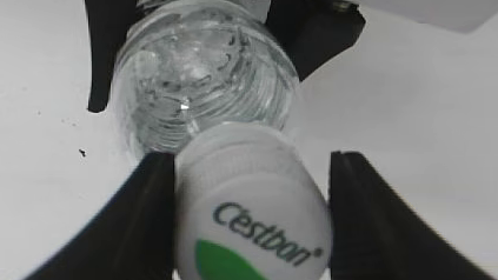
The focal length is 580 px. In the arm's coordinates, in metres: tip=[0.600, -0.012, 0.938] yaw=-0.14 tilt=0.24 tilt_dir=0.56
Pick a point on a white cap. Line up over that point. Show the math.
White cap: pixel (252, 233)
Going straight down, the gripper lands at: (255, 198)
Error right in the image ≈ -0.004 m
Error up in the image ≈ 0.002 m
Image right, in the arm's axes = (cos(yaw), sin(yaw)) = (cos(-0.14), sin(-0.14)) = (0.990, -0.140)
Image up, in the arm's axes = (-sin(yaw), cos(yaw)) = (0.140, 0.990)
Move = error right * image right + error up * image up = -0.004 * (0.990, -0.140) + 0.002 * (0.140, 0.990) = (-0.004, 0.003) m
Goal = tip + move = (0.600, -0.012) + (-0.004, 0.003) = (0.596, -0.009) m
Distance to move = sqrt((-0.004)^2 + 0.003^2) = 0.005 m
Lined up before moving (within 0.02 m)? 0.005 < 0.02, so yes
